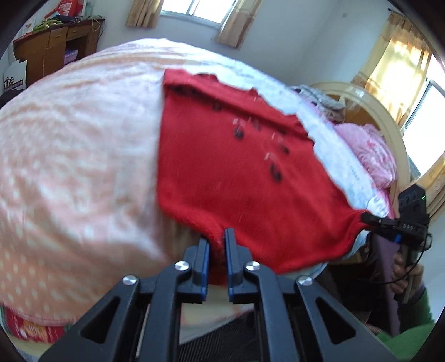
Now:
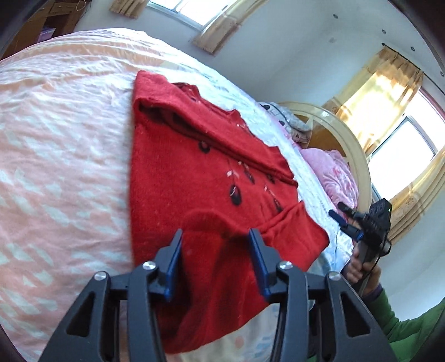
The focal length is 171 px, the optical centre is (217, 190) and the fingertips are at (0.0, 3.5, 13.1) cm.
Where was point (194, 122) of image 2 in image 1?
[205, 91]
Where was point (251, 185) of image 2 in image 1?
[257, 131]
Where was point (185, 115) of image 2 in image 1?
[199, 89]
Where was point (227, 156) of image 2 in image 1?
[236, 113]
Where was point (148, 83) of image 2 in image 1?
[173, 75]
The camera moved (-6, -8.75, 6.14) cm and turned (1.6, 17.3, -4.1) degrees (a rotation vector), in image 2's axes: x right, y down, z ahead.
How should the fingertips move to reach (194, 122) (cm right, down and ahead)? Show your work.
Same point in image 1: (205, 91)
Lens distortion: significant, but it mostly cancels in the depth
Corrected for the turn = (205, 91) rotated by (-1.6, -17.3, 4.1) degrees = (159, 89)
Shift in x = 159 − 194 = -35 px
Pixels from centre = 159 − 217 = -58 px
Depth = (focal length × move right − pixels from centre × move ahead) / shift = (171 × (-6) − (-58) × 6.14) / (-35) = (-1026 − (-356.12)) / (-35) = -669.88 / (-35) = 19.1 cm
Right of the camera ≈ -2.7 cm
Down from the camera ≈ -8.0 cm
From the fingertips = (right, down, depth) − fingertips = (-2.7, -8.0, 19.1) − (0.0, 3.5, 13.1) = (-2.7, -11.5, 6.0) cm
Between the fingers? no
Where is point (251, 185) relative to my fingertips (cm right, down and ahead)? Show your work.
Same point in image 1: (257, 131)
Lens distortion: too large to triangulate
Estimated depth ≈ 24.2 cm
Right of the camera ≈ 5.0 cm
Down from the camera ≈ -0.7 cm
From the fingertips = (right, down, depth) − fingertips = (5.0, -0.7, 24.2) − (0.0, 3.5, 13.1) = (5.0, -4.2, 11.1) cm
Between the fingers? no
